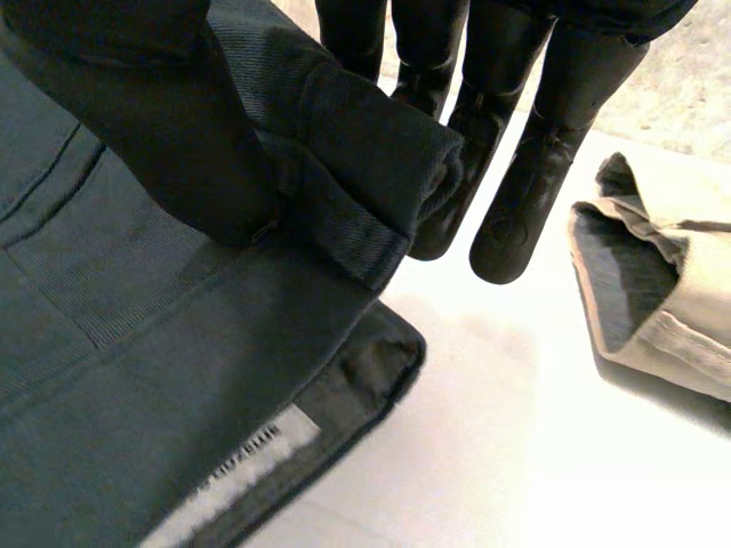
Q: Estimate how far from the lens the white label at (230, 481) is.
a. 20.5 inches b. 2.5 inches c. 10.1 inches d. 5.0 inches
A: d
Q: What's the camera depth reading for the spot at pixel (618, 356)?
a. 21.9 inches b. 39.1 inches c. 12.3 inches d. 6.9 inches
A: d
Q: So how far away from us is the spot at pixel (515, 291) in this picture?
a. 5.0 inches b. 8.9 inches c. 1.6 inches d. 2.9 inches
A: b
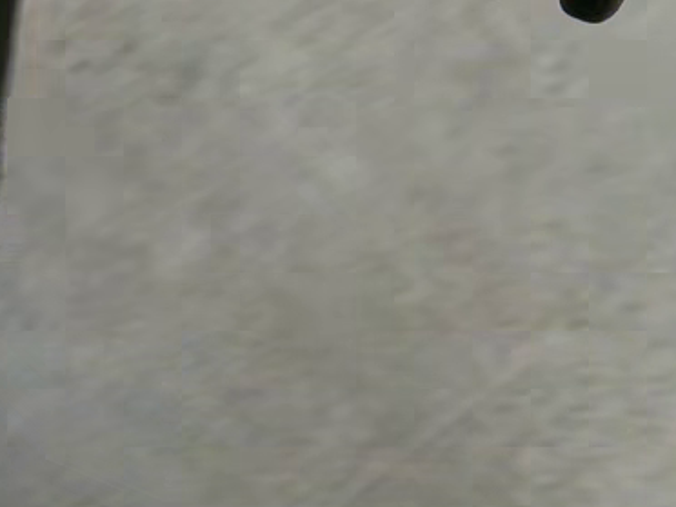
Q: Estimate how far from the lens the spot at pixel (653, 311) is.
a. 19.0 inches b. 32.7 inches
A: b
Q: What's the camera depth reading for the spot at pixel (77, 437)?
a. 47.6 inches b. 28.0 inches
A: b
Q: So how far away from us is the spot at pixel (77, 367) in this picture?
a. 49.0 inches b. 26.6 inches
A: b
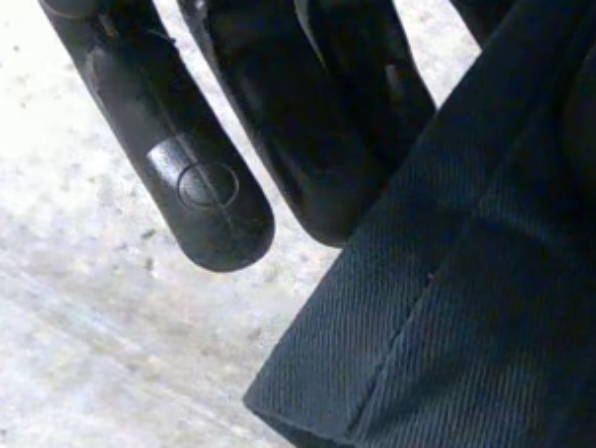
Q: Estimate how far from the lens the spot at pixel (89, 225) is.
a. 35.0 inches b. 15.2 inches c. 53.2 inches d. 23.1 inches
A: d
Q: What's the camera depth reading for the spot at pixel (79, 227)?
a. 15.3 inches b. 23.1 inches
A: b
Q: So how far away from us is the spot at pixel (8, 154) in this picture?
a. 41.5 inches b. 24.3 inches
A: b
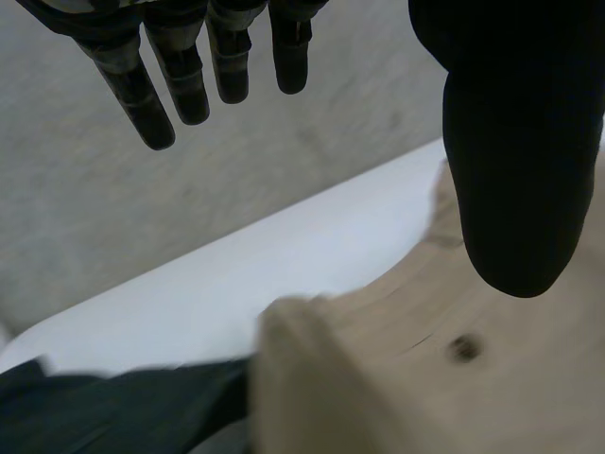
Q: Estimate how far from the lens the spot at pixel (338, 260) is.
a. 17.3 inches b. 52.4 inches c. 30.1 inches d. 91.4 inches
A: a
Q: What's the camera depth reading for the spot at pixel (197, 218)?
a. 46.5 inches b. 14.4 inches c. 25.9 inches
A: c
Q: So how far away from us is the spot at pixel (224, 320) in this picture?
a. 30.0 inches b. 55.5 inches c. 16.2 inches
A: c
